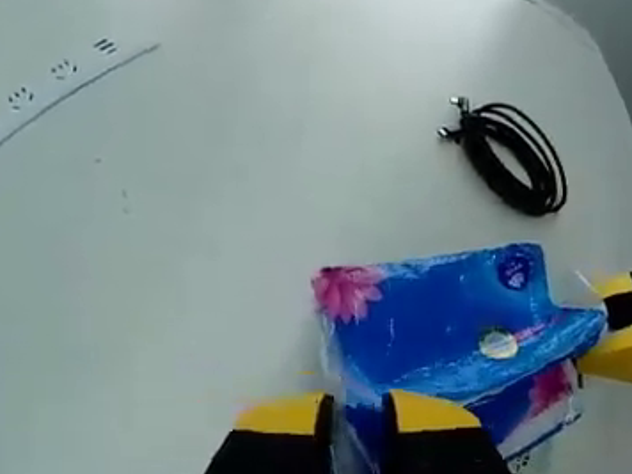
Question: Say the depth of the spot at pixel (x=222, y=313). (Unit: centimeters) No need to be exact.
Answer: Approximately 17 cm.

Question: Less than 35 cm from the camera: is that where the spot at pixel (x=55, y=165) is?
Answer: Yes.

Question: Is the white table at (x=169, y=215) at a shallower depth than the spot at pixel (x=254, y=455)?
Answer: No.

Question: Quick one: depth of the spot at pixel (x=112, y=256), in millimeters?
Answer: 165 mm.

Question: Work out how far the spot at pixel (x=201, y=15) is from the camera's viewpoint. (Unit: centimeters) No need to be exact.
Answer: Close to 30 cm.

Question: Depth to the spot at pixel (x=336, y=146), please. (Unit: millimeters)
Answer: Depth: 244 mm.

